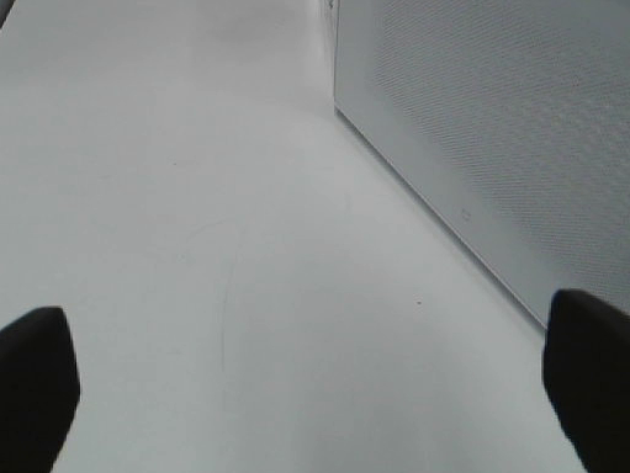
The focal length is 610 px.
1. Can you tell how far the spot at (372, 57) is from the camera?
43.9 centimetres
2. Quick one: depth of the spot at (454, 137)?
39.2 centimetres
3. Which one is closer up, the spot at (84, 128) or the spot at (250, 330)?
The spot at (250, 330)
